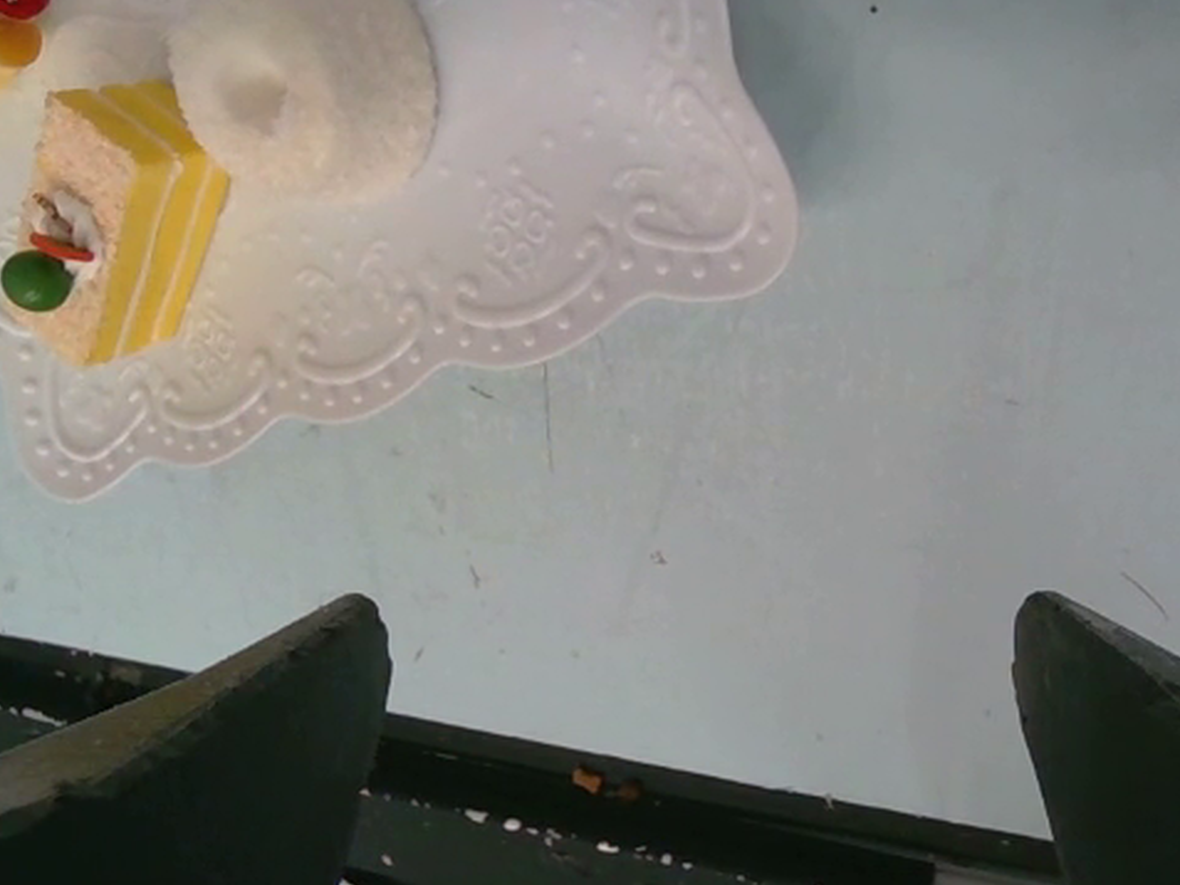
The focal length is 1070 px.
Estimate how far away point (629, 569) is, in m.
0.287
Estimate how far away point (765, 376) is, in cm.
25.0
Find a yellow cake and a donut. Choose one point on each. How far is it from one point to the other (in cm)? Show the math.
Yellow cake: pixel (124, 199), depth ≈ 24.0 cm
Donut: pixel (300, 58), depth ≈ 21.9 cm
Offset across the image ≈ 5.4 cm
Depth offset = 24.0 − 21.9 = 2.1 cm
Distance = √(offset across the image² + depth offset²) = √(5.4² + 2.1²) = 5.8 cm
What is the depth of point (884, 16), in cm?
20.9
